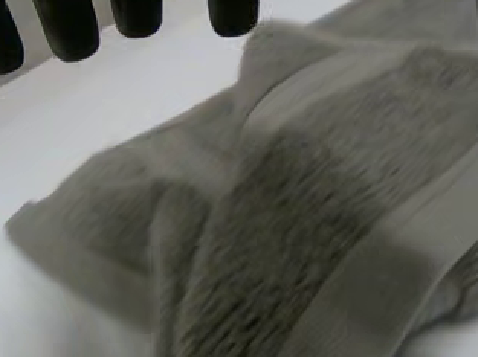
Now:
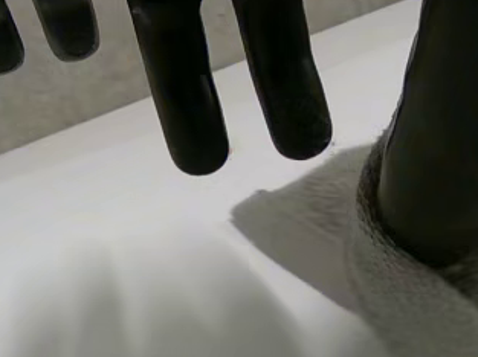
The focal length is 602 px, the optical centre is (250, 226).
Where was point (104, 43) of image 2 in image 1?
out of view
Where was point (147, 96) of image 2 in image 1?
out of view
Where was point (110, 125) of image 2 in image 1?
out of view
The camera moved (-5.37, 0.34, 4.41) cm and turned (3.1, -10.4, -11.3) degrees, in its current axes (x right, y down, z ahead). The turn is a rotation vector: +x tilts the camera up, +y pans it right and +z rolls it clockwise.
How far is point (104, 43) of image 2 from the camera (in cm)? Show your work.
Same point in image 1: out of view, so can't triangulate
Depth: about 56.8 cm
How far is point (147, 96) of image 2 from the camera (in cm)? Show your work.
Same point in image 1: out of view, so can't triangulate
Depth: about 59.7 cm
